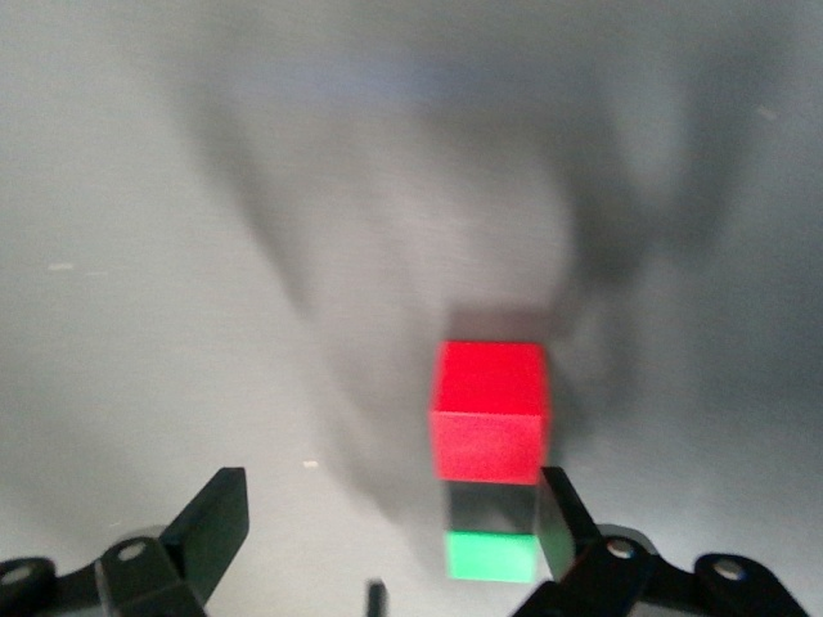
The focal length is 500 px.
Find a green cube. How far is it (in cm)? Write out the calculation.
Position in the image: (479, 555)
Edge pixels: (447, 554), (535, 559)
Size in pixels = sqrt((535 - 447)**2 + (559 - 554)**2) = 88 px
True size ~ 4.0 cm
Depth = focal length * true size / size in pixels = 500 * 4.0 / 88 = 22.7 cm
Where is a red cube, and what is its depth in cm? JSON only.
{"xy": [490, 417], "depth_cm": 14.8}
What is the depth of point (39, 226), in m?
0.166
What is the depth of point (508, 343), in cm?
17.4
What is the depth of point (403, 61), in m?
0.126
